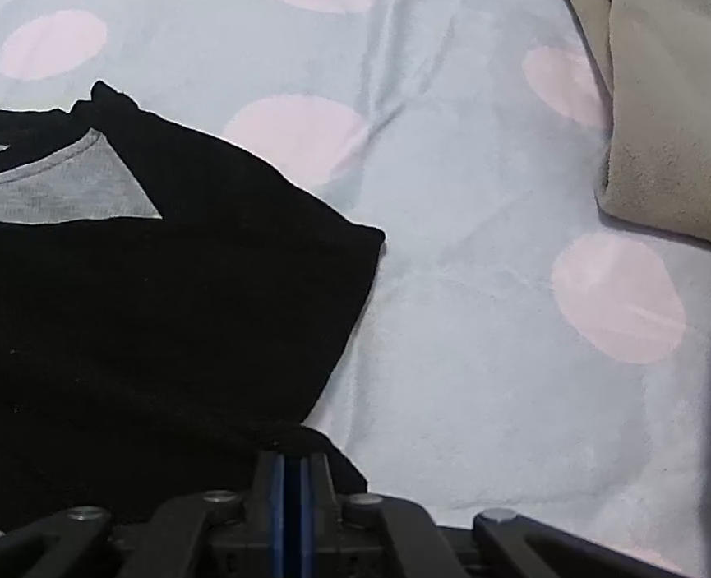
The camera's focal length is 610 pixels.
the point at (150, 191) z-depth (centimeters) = 26.2
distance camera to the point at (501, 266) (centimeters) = 27.2
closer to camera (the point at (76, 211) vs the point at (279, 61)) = point at (76, 211)
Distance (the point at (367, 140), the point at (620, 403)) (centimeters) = 17.3
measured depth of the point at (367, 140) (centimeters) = 30.3
